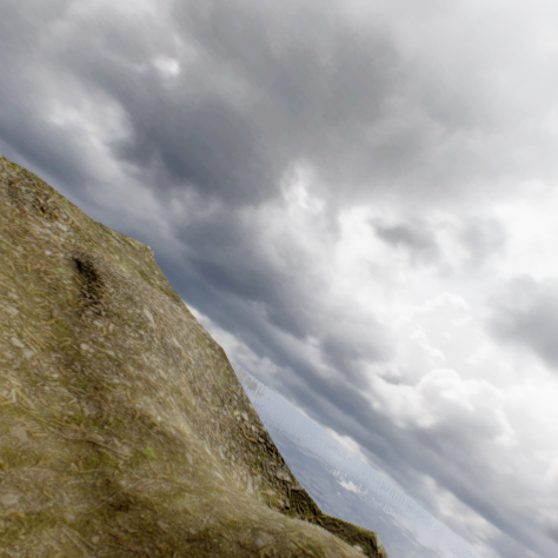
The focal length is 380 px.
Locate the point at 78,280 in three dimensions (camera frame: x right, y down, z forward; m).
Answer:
(-17.66, 0.22, 33.26)

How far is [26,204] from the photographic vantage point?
38282 millimetres

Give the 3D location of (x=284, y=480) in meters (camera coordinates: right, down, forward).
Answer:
(0.53, 22.05, 40.75)

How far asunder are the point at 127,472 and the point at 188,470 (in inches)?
156

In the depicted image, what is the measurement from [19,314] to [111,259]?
911 inches

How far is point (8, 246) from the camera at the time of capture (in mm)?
29345

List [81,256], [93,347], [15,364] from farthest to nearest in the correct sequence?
[81,256]
[93,347]
[15,364]

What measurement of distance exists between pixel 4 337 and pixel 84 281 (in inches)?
540

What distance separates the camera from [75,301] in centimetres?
3007

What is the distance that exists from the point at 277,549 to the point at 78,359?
16629 millimetres

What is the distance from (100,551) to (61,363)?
12541 millimetres

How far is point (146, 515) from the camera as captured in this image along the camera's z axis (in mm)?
16296

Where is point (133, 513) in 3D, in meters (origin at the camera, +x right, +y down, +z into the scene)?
(-6.26, 10.11, 16.13)

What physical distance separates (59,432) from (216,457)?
1802 centimetres

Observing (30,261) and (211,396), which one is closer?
(30,261)

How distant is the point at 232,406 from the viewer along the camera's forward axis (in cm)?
4502

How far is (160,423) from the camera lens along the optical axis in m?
24.2

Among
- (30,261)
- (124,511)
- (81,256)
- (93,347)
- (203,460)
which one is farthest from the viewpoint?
(81,256)

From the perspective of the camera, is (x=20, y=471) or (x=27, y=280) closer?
(x=20, y=471)

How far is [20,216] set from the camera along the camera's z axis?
34930mm

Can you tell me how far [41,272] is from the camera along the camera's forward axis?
30.4 m

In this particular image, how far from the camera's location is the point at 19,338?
21.9m

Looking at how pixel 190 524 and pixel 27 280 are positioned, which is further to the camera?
pixel 27 280
